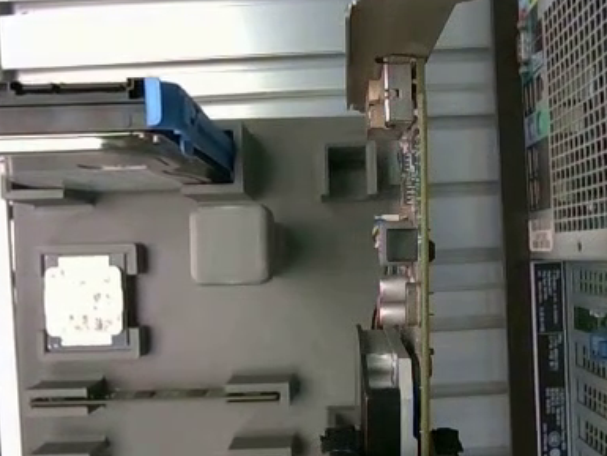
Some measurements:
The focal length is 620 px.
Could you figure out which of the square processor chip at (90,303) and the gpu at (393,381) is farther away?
the square processor chip
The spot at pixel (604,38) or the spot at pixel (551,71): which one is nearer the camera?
the spot at pixel (604,38)
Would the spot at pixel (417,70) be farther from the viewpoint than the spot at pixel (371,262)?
nope
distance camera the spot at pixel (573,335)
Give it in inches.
about 12.9 in
